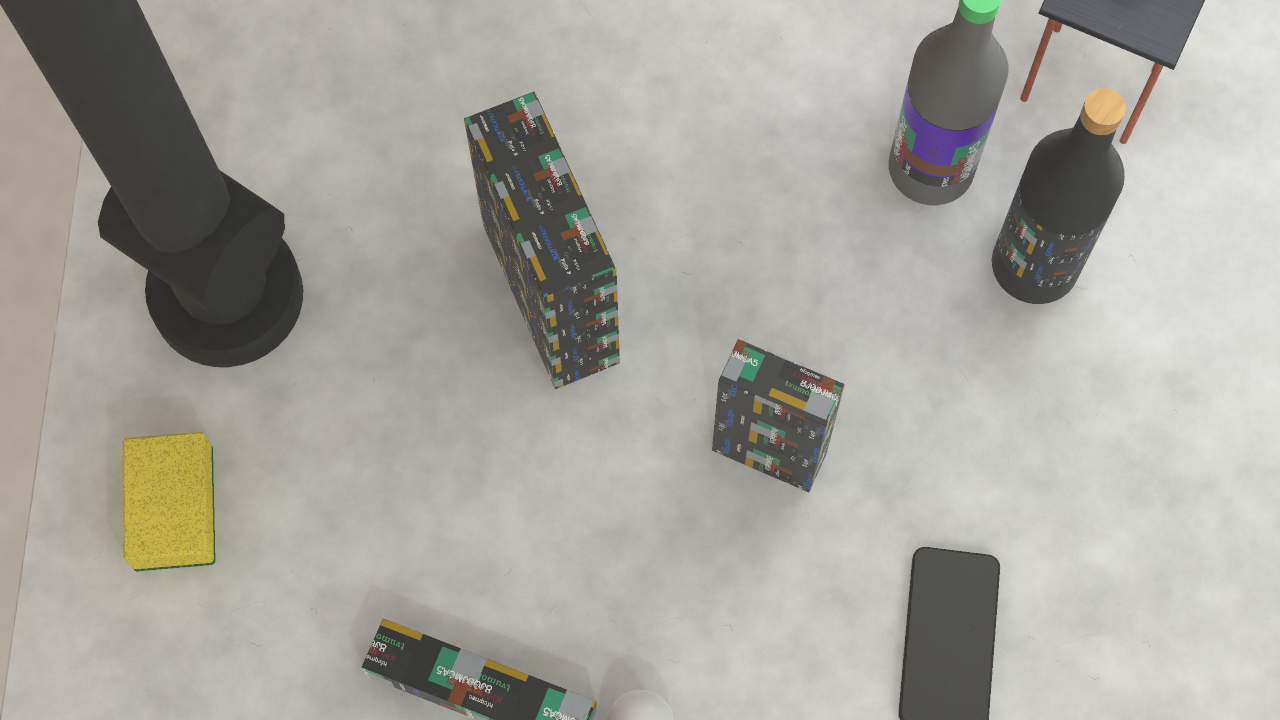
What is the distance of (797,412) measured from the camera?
5.352 feet

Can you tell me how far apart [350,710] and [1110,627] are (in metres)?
0.618

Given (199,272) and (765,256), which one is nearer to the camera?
(199,272)

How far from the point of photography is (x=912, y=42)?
1938mm

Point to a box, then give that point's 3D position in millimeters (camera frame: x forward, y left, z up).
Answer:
(466,679), at (1706, 137, -252)

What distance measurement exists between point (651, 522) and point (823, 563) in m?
0.145

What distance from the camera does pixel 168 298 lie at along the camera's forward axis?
1819mm

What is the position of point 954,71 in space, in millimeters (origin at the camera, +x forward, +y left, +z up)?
(1683, -244, 224)

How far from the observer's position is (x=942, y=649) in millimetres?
1743

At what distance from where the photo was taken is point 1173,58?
5.724 feet

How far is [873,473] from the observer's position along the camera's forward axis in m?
1.802

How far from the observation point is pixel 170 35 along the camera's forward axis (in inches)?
76.49

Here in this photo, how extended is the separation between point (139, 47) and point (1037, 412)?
2.689 ft

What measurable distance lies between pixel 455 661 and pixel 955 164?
581 mm

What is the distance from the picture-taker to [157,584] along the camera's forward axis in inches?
69.77

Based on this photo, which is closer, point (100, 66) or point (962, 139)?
point (100, 66)

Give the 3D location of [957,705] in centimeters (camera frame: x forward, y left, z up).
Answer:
(172.8, -25.3, -27.6)

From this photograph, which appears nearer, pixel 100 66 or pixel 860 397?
pixel 100 66
